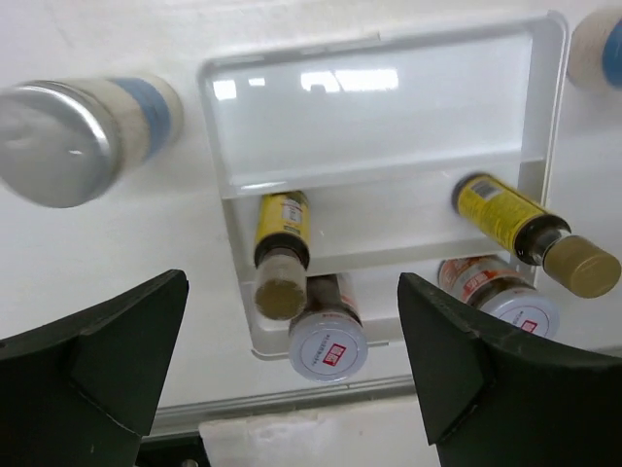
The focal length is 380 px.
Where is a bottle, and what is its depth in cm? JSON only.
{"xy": [536, 235], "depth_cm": 24.1}
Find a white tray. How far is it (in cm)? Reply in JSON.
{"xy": [372, 125], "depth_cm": 32.1}
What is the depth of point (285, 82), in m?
0.304
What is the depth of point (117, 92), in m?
0.205
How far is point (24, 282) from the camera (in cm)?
36.9
